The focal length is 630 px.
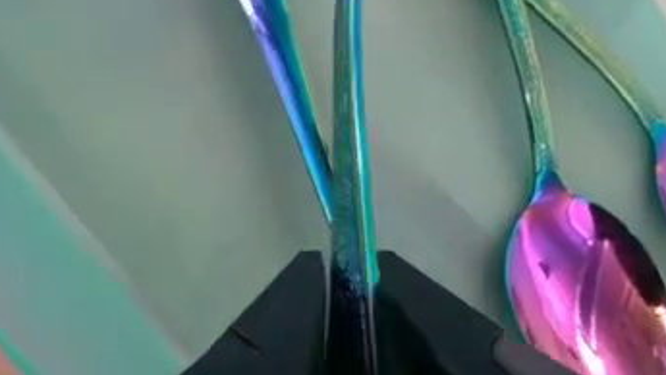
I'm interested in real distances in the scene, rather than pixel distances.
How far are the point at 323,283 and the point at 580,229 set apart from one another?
97mm

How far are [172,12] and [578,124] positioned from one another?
0.115 meters

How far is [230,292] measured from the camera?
162mm

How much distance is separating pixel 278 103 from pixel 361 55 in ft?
0.085

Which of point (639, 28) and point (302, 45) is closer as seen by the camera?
point (302, 45)

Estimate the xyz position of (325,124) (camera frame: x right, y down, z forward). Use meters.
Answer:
(-0.002, -0.016, 0.164)

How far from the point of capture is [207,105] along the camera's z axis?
16.1 cm

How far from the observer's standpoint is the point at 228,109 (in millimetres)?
162

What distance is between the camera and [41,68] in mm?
152

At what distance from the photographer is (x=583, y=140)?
18.0 centimetres

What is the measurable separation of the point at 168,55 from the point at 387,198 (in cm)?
6.8

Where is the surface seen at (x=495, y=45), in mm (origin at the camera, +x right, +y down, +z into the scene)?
(45, -39, 177)

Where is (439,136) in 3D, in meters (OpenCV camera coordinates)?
(0.029, -0.014, 0.172)

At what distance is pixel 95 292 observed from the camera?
0.153 metres

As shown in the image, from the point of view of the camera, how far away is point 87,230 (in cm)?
15.3

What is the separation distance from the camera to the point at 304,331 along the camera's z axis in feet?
0.244

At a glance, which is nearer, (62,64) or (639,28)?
(62,64)

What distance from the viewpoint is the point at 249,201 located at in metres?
0.163

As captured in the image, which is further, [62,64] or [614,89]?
[614,89]

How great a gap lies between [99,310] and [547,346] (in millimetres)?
110

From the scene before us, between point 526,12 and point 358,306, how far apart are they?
0.118m
